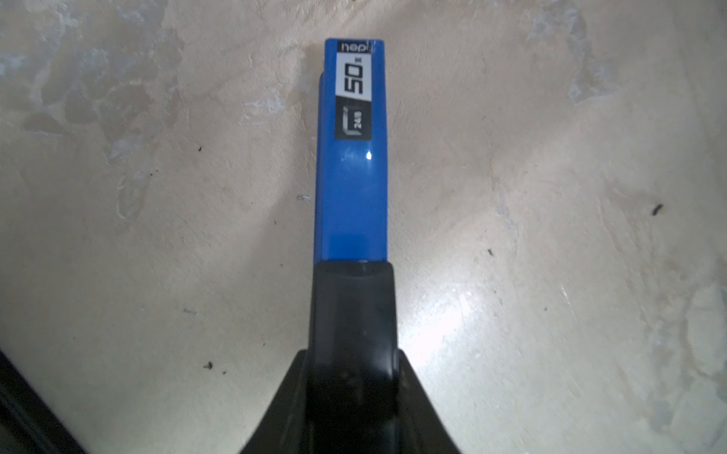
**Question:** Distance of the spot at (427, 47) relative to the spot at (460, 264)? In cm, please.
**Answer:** 10.7

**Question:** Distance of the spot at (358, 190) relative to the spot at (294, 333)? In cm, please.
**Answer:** 8.2

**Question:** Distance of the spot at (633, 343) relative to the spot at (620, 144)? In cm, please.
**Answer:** 9.8

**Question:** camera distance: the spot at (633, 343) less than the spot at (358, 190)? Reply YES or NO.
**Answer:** NO

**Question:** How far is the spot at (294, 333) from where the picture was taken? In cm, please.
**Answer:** 12.9

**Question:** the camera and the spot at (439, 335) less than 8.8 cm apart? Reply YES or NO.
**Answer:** NO

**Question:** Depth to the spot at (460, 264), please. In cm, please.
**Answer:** 13.2

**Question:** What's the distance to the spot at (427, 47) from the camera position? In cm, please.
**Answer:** 13.3

